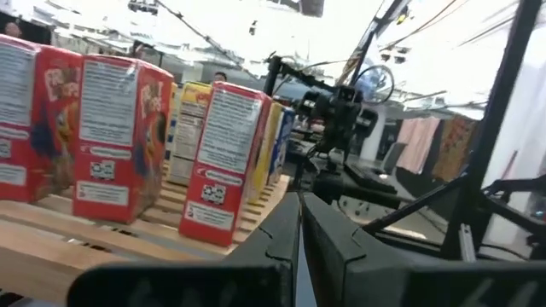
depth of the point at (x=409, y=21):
12.9 ft.
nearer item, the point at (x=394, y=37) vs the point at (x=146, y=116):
The point at (x=146, y=116).
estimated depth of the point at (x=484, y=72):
13.2 ft.
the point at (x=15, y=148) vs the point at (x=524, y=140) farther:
The point at (x=524, y=140).
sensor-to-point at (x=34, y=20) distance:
14.0 ft.
